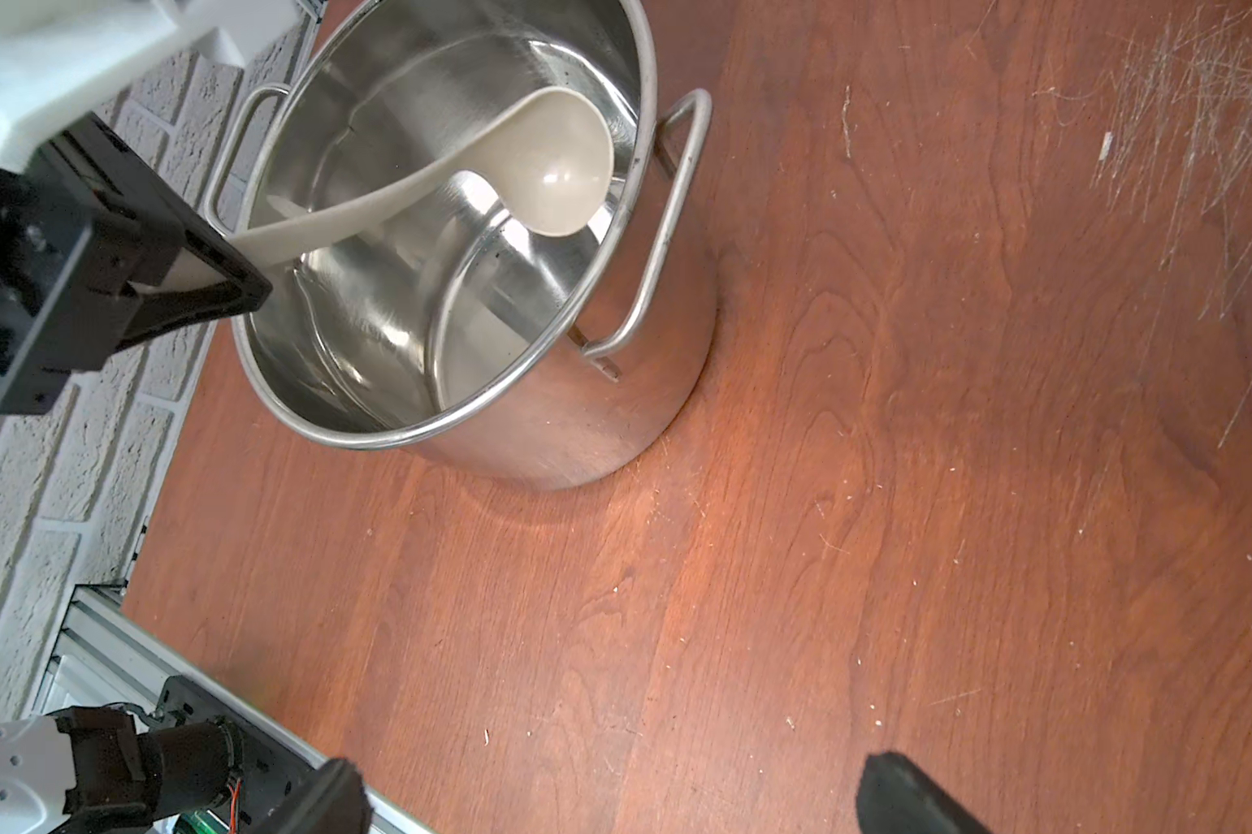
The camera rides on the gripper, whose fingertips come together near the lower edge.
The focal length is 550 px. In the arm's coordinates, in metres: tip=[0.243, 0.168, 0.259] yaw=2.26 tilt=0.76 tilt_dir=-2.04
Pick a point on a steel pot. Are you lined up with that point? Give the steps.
Steel pot: pixel (467, 339)
Spot straight below the gripper: (774, 666)
Gap right in the image ≈ -0.231 m
Gap up in the image ≈ 0.233 m
Image right, in the arm's axes = (cos(yaw), sin(yaw)) = (cos(2.26), sin(2.26)) = (-0.636, 0.772)
Image up, in the arm's axes = (-sin(yaw), cos(yaw)) = (-0.772, -0.636)
Move = gap right × image right + gap up × image up = -0.231 × (-0.636, 0.772) + 0.233 × (-0.772, -0.636) = (-0.033, -0.327) m
New position = tip + move = (0.243, 0.168) + (-0.033, -0.327) = (0.210, -0.159) m
Distance to move = √((-0.033)² + (-0.327)²) = 0.329 m
Lined up (within 0.02 m)? 0.329 ≥ 0.02, so no
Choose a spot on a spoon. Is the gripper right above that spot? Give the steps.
Spoon: pixel (543, 150)
Spot straight below the gripper: (774, 666)
Gap right in the image ≈ -0.093 m
Gap up in the image ≈ 0.255 m
Image right, in the arm's axes = (cos(yaw), sin(yaw)) = (cos(2.26), sin(2.26)) = (-0.636, 0.772)
Image up, in the arm's axes = (-sin(yaw), cos(yaw)) = (-0.772, -0.636)
Move = gap right × image right + gap up × image up = -0.093 × (-0.636, 0.772) + 0.255 × (-0.772, -0.636) = (-0.138, -0.234) m
New position = tip + move = (0.243, 0.168) + (-0.138, -0.234) = (0.105, -0.066) m
Distance to move = √((-0.138)² + (-0.234)²) = 0.272 m
Lined up (within 0.02 m)? 0.272 ≥ 0.02, so no
